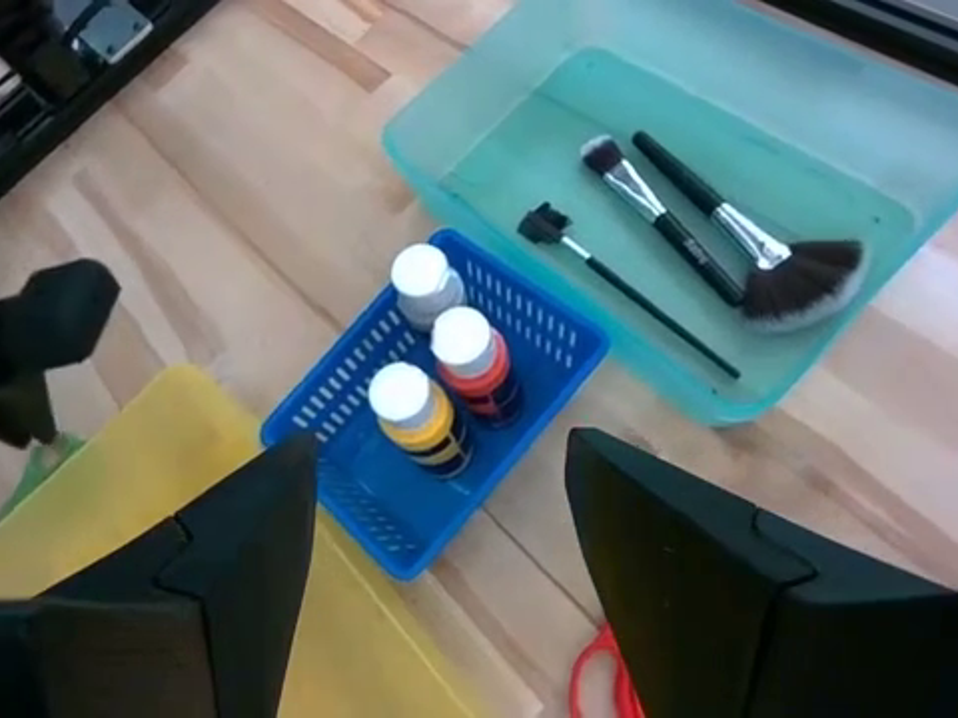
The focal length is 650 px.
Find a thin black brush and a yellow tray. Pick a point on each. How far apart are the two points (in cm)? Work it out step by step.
Thin black brush: pixel (603, 156), depth: about 39.6 cm
Yellow tray: pixel (368, 671), depth: about 33.8 cm
Difference across the image: about 32.1 cm
Depth difference = 39.6 - 33.8 = 5.8 cm
Total distance = sqrt(difference across the image^2 + depth difference^2) = sqrt(32.1^2 + 5.8^2) = 32.6 cm
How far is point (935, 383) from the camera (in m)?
0.314
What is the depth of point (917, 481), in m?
0.302
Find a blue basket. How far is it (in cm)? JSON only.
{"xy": [404, 511], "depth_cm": 36.0}
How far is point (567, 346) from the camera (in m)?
0.341
